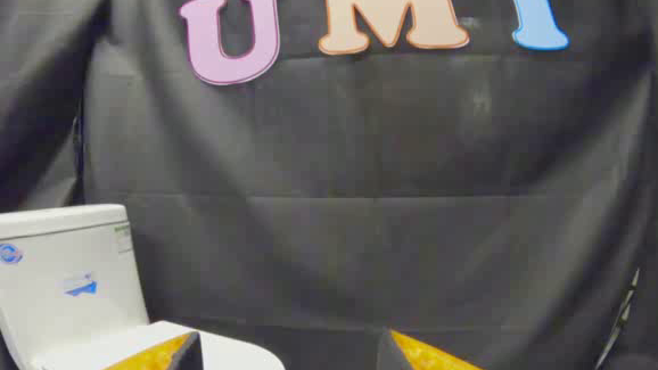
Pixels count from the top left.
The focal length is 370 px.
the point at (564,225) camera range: 29.7 in
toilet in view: True
